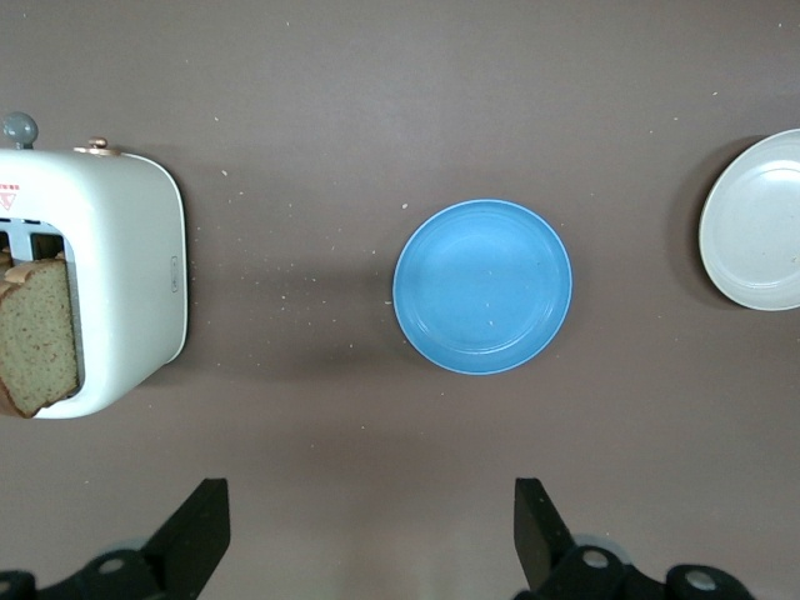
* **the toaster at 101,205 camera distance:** 0.38 metres
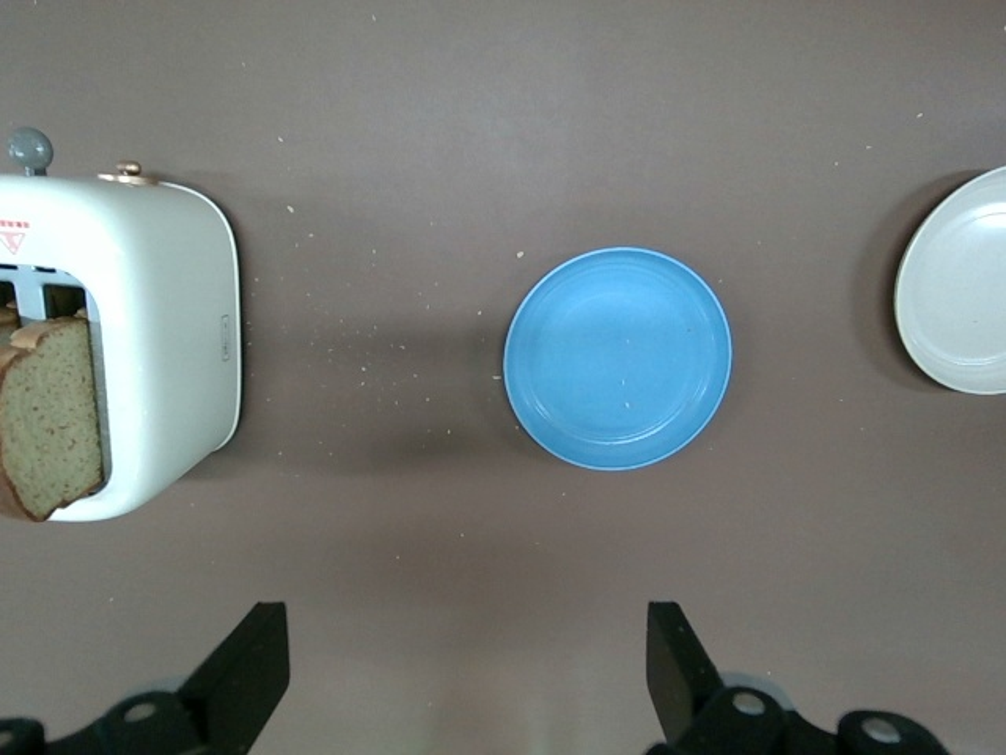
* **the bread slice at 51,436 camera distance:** 0.35 metres
